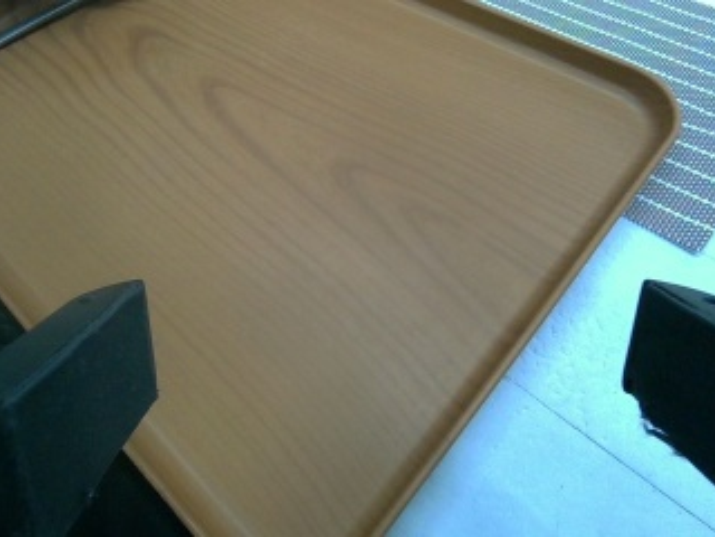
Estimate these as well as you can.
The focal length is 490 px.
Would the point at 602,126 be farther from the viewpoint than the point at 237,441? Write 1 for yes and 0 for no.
1
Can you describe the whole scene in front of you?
A brown tray with a wood-grain pattern and a raised rim fills most of the view, and nothing is resting on the part that can be seen. To its right is a pale surface with a thin dark line across it, and a grey woven mat with light stripes is in the upper right corner. Two dark gripper fingers come in from the left and right edges.
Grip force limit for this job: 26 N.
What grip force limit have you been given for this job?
26 N
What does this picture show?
An empty brown wood-grain tray lies on a surface between two dark gripper fingers, with part of a woven grey mat at the upper right.
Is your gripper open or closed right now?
The gripper is open.
